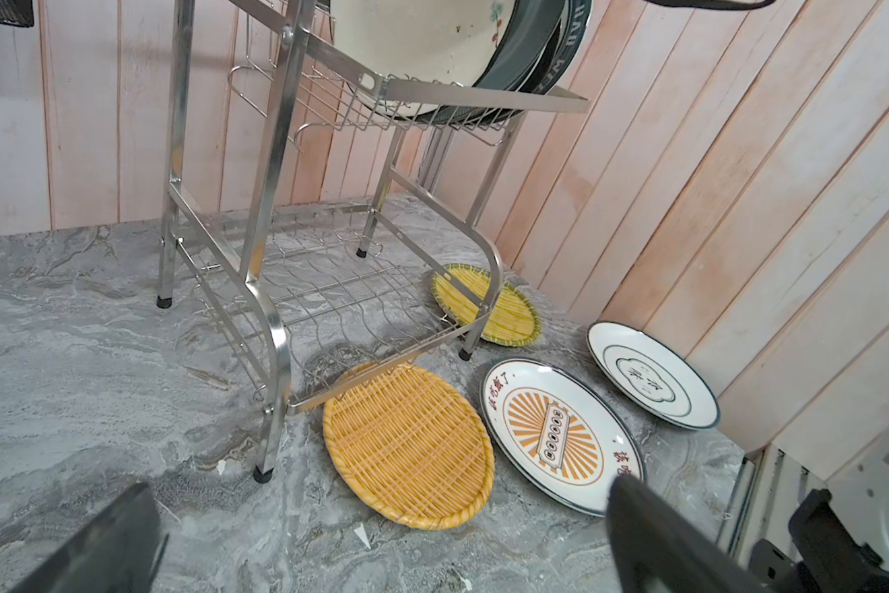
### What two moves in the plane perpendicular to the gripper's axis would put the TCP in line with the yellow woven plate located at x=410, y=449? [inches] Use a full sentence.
To line the gripper up with the yellow woven plate located at x=410, y=449 in its own frame, it should move 1.3 inches right and 11.4 inches down.

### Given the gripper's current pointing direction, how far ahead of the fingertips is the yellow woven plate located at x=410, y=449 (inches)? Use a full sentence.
Along the gripper's pointing direction, the yellow woven plate located at x=410, y=449 lies ahead of the fingertips by 10.3 inches.

